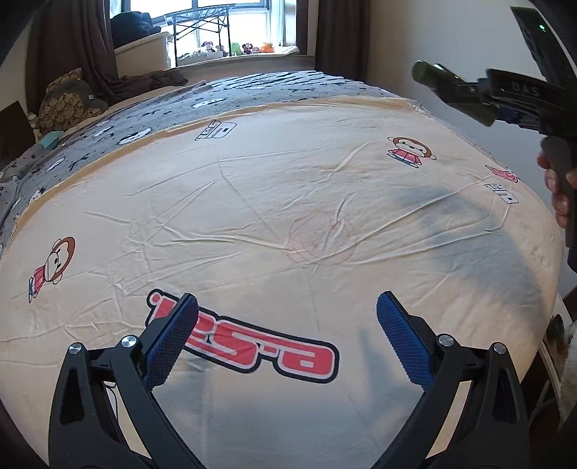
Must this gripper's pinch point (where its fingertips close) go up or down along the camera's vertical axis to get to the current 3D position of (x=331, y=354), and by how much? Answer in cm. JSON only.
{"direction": "down", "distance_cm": 4.3}

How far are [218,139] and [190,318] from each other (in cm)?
31.8

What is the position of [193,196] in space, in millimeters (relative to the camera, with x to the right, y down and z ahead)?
(-109, -40, 233)

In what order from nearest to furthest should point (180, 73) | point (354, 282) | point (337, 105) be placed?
point (354, 282), point (337, 105), point (180, 73)

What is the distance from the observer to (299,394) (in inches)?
4.20

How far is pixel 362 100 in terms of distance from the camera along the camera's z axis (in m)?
0.504

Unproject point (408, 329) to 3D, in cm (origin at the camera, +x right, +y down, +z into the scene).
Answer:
(5.0, 4.1, 7.7)

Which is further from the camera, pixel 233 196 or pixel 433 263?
pixel 233 196

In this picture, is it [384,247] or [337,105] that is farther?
[337,105]

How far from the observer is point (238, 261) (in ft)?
0.573

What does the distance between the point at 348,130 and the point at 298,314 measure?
34.5 cm

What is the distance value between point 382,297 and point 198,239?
15.9 cm

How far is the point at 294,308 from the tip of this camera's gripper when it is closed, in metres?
0.025

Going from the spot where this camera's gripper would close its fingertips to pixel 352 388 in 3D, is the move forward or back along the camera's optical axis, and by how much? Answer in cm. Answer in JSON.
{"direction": "back", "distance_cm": 2.3}

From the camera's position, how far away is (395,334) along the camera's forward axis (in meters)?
0.090

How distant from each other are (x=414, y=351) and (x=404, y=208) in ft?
0.606

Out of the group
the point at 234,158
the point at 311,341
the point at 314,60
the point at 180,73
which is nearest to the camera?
the point at 311,341

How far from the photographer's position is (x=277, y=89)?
58.0cm

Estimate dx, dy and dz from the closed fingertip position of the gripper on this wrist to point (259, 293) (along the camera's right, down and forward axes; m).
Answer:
(-0.021, 0.009, 0.025)

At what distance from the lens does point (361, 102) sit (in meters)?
0.500

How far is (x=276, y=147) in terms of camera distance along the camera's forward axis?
0.309 metres

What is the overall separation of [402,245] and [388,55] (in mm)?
1749

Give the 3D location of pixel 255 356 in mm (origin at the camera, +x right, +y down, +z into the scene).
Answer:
(-21, 78, 124)

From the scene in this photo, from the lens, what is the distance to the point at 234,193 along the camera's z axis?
0.770ft

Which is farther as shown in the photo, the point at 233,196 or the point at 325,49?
the point at 325,49

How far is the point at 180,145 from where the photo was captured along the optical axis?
331mm
